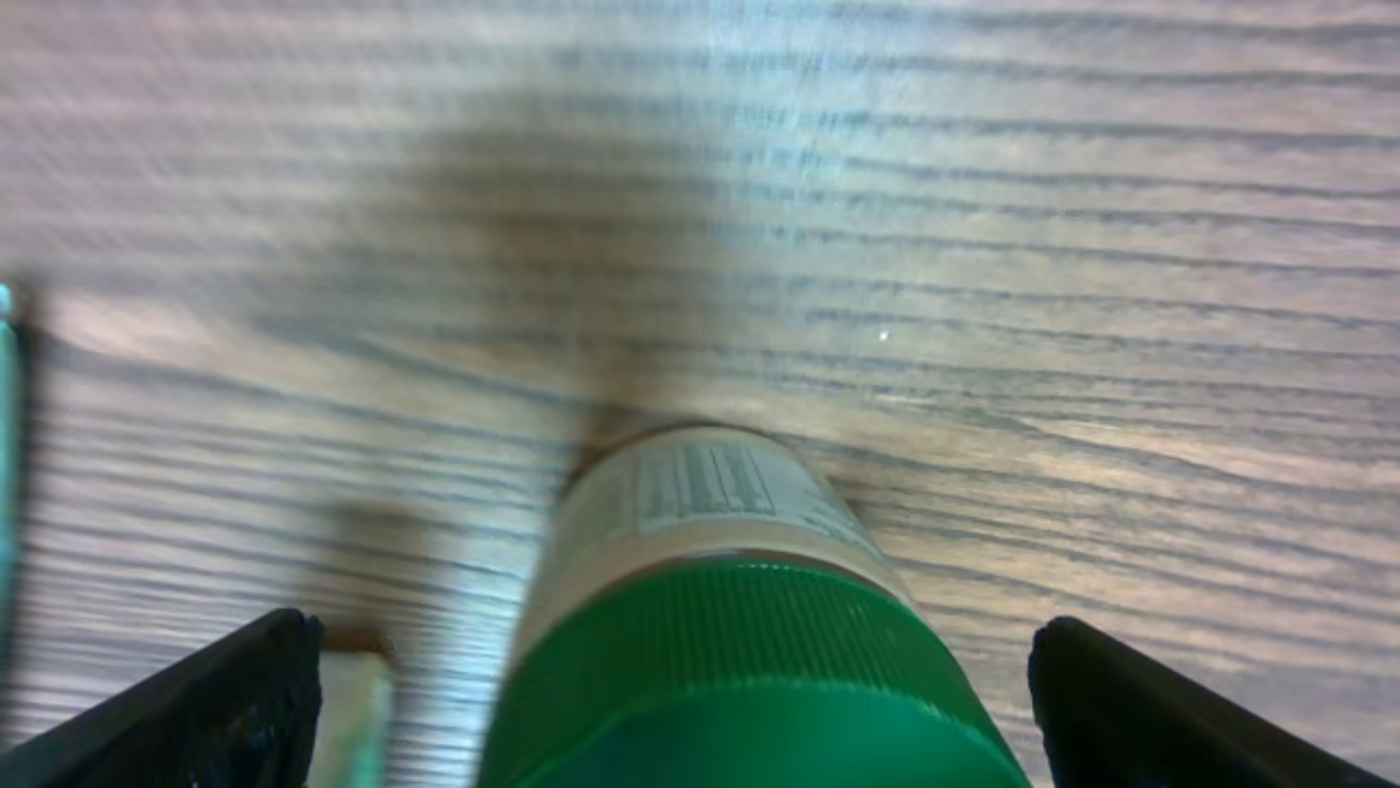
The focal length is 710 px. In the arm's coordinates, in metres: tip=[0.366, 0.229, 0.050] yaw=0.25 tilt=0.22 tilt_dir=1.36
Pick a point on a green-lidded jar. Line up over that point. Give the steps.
Green-lidded jar: pixel (731, 664)
Going straight down, the gripper lands at: (668, 494)
Error right in the image: about 0.001 m
Error up in the image: about 0.015 m (measured in the arm's xy plane; from this camera angle, the point appears below the landing spot)
Image right, in the arm's axes = (cos(yaw), sin(yaw)) = (cos(0.25), sin(0.25)) = (0.969, 0.247)
Image up, in the arm's axes = (-sin(yaw), cos(yaw)) = (-0.247, 0.969)
Move = error right * image right + error up * image up = 0.001 * (0.969, 0.247) + 0.015 * (-0.247, 0.969) = (-0.003, 0.015) m
Goal = tip + move = (0.366, 0.229) + (-0.003, 0.015) = (0.363, 0.244) m
Length of the move = sqrt((-0.003)^2 + 0.015^2) = 0.015 m
Lined up already (within 0.02 m)? 0.015 < 0.02, so yes
